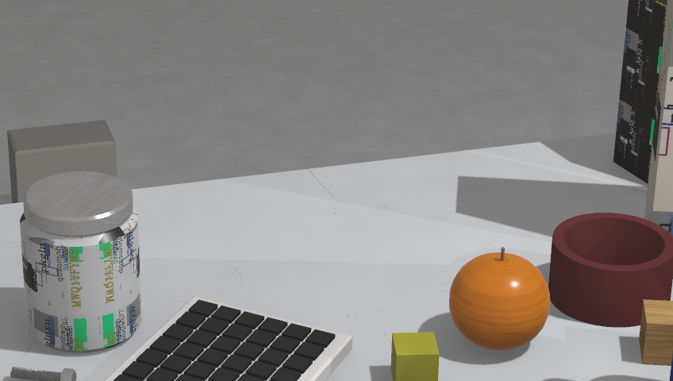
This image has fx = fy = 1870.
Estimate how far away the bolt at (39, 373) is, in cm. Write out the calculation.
Physical size ≈ 4.8 cm
Opposite edges: (10, 373), (76, 374)
Size in pixels = √((76 − 10)² + (374 − 373)²) = 66 px
Distance = focal length × physical size ÷ size in pixels = 1870 × 4.8 ÷ 66 = 136.0 cm
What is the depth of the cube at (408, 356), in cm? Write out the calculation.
Physical size ≈ 3.3 cm
Opposite edges: (391, 356), (438, 356)
Size in pixels = 438 − 391 = 47 px
Distance = focal length × physical size ÷ size in pixels = 1870 × 3.3 ÷ 47 = 131.3 cm
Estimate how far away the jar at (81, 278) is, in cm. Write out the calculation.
Physical size ≈ 13.1 cm
Opposite edges: (76, 171), (86, 352)
Size in pixels = √((86 − 76)² + (352 − 171)²) = 181 px
Distance = focal length × physical size ÷ size in pixels = 1870 × 13.1 ÷ 181 = 135.3 cm
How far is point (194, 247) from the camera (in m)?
1.487
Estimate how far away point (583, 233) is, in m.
1.443
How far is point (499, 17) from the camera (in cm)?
410.1
